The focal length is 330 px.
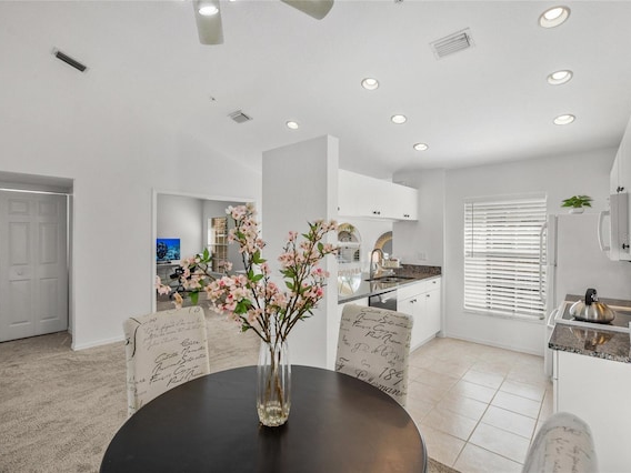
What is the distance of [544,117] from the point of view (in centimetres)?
308

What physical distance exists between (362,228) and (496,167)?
2.77 m

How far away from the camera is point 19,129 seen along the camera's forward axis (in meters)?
3.58

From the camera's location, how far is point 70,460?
2.04 meters

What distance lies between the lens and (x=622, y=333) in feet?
6.74

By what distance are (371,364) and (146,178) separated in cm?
413

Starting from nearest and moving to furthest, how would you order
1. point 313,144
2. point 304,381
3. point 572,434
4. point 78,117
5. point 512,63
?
1. point 572,434
2. point 304,381
3. point 512,63
4. point 313,144
5. point 78,117

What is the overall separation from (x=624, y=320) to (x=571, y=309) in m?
0.38

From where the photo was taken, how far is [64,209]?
15.3ft

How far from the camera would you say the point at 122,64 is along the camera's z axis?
3.41 m

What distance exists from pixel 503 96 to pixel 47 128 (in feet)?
15.7

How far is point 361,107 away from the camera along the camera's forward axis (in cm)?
329

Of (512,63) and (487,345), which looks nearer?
(512,63)

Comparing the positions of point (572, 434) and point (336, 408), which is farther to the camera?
point (336, 408)

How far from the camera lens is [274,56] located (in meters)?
2.84

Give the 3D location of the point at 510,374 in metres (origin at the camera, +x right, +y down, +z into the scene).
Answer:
(2.03, 1.44, 3.50)

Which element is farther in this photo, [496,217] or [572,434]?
[496,217]

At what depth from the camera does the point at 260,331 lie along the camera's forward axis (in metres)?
1.15

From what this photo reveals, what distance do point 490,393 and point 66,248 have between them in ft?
18.3

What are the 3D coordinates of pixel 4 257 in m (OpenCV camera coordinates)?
(-4.01, 0.26, 4.16)

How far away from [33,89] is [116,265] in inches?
86.5

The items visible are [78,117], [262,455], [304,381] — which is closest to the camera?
[262,455]

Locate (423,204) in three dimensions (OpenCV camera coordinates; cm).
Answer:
(158, -46, 488)
